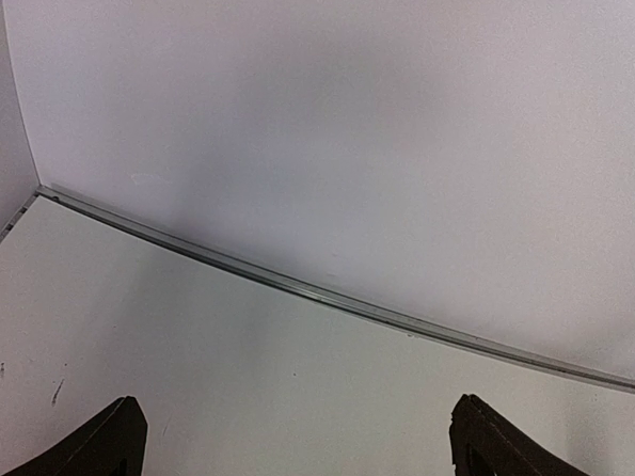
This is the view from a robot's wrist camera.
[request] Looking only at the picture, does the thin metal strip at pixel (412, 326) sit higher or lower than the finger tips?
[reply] Higher
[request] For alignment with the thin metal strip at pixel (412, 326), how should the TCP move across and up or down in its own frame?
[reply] Right by 13.8 cm, down by 18.5 cm
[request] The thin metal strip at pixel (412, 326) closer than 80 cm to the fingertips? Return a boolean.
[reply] True
